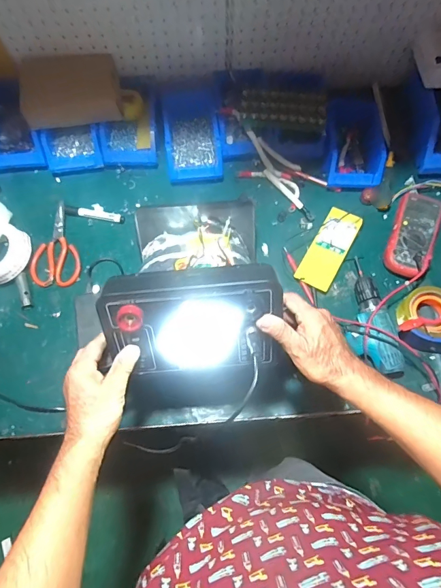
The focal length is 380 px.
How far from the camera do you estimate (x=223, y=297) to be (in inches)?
18.10

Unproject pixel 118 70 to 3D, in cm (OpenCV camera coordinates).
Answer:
(-21.9, -48.0, 81.1)

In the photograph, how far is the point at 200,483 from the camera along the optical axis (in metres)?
1.275

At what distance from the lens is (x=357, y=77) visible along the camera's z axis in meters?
0.862

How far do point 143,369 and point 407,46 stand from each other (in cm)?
85.1

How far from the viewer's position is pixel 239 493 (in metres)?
0.420

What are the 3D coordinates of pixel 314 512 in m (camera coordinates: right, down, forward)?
(0.087, 0.202, 0.350)

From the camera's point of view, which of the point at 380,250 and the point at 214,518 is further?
the point at 380,250

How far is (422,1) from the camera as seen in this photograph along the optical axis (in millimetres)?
710

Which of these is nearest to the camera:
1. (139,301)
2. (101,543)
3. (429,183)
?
(139,301)

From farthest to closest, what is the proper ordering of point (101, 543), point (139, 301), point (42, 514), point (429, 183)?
point (101, 543) → point (429, 183) → point (139, 301) → point (42, 514)

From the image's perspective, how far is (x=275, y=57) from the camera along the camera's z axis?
808mm

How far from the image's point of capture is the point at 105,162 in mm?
814

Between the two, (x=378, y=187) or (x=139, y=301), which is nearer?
(x=139, y=301)

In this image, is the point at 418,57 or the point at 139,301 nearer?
the point at 139,301

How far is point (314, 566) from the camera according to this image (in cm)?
26.6

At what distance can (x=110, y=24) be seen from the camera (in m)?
0.716

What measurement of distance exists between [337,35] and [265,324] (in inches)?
26.16

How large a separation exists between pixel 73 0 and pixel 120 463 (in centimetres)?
128.5

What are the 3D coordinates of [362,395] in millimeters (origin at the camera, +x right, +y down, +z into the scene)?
(162, 116, 430)

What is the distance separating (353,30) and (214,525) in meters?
0.893

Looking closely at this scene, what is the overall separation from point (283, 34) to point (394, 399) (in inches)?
28.60

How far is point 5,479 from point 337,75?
159.3 centimetres
